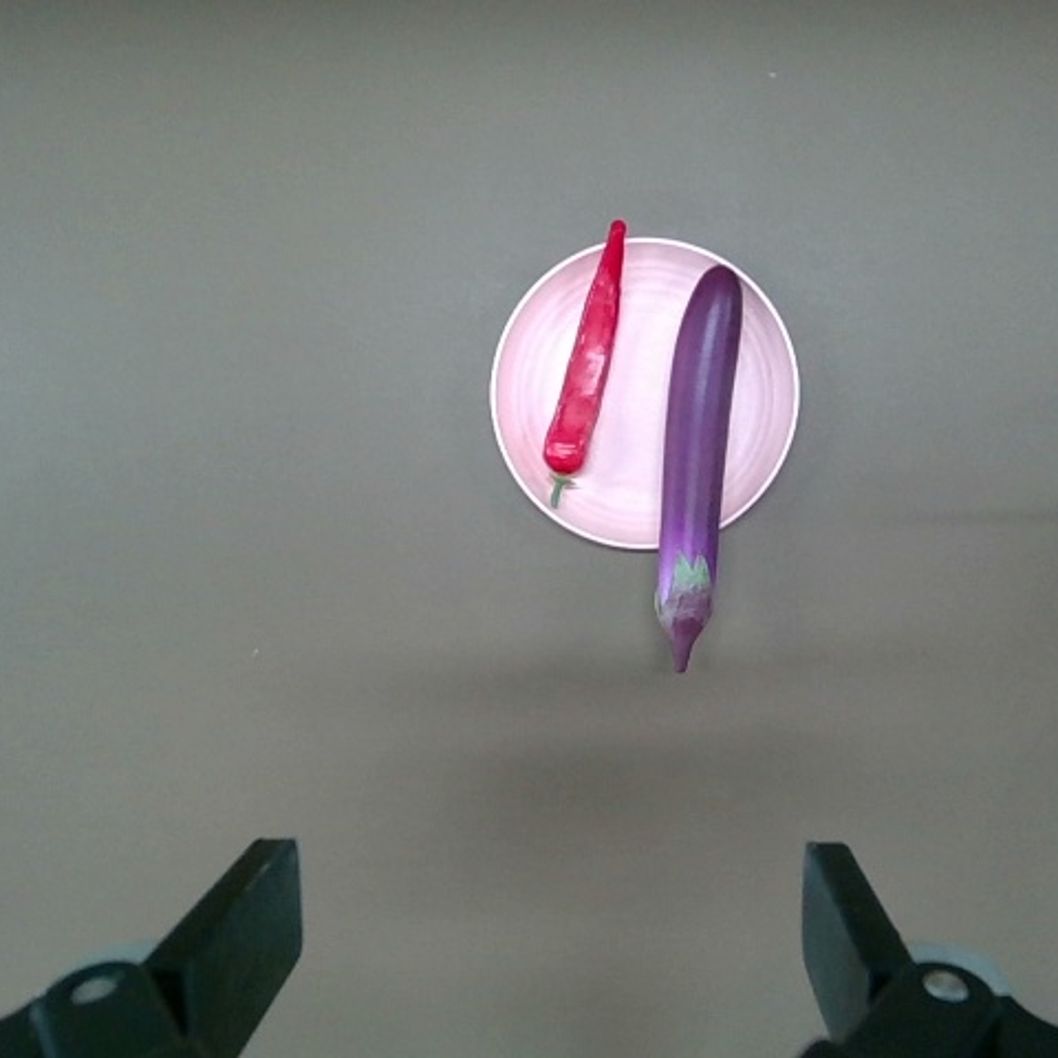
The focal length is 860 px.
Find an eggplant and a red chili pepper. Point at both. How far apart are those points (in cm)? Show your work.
Eggplant: pixel (706, 342), depth ~ 51.2 cm
Red chili pepper: pixel (569, 435), depth ~ 54.6 cm
Offset in the image plane ~ 9.8 cm
Depth offset = 54.6 - 51.2 = 3.4 cm
Total distance = sqrt(offset in the image plane**2 + depth offset**2) = sqrt(9.8**2 + 3.4**2) = 10.4 cm
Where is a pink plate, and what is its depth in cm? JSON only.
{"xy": [609, 505], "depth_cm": 57.2}
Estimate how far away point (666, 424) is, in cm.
53.3
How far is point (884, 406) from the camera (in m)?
0.565
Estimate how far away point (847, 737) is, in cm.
58.4
